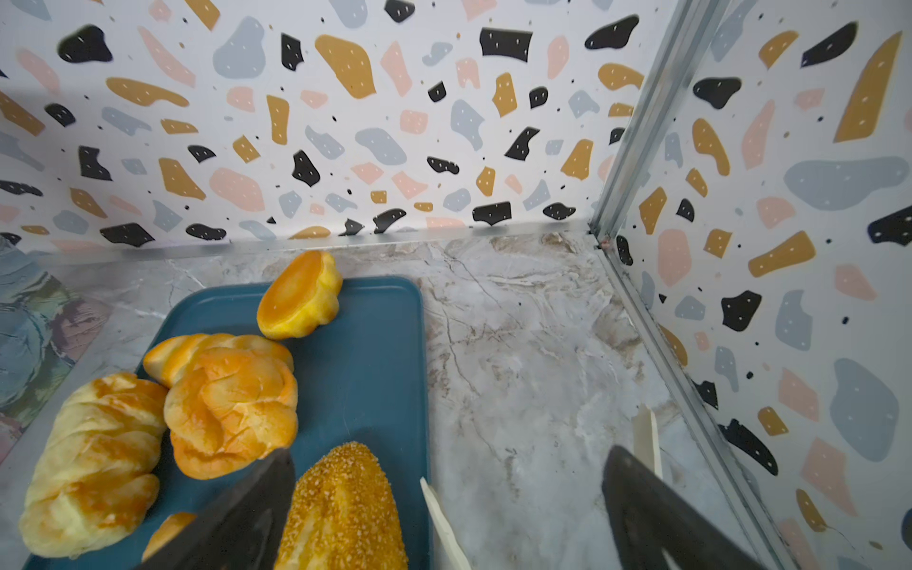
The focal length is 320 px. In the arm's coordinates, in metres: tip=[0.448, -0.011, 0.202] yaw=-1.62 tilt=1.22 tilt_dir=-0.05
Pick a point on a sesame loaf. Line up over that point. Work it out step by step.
Sesame loaf: pixel (340, 508)
Spot straight below the gripper: (445, 532)
Error right in the picture ≈ -0.064 m
Error up in the picture ≈ 0.012 m
Picture right, in the arm's axes = (cos(yaw), sin(yaw)) = (cos(-1.62), sin(-1.62)) = (-0.049, -0.999)
Picture up, in the arm's axes = (-sin(yaw), cos(yaw)) = (0.999, -0.049)
Move = error right × picture right + error up × picture up = -0.064 × (-0.049, -0.999) + 0.012 × (0.999, -0.049) = (0.015, 0.063) m
Goal = tip + move = (0.448, -0.011) + (0.015, 0.063) = (0.463, 0.052) m
Length of the move = √(0.015² + 0.063²) = 0.065 m
Lined up already (within 0.02 m)? 0.065 ≥ 0.02, so no
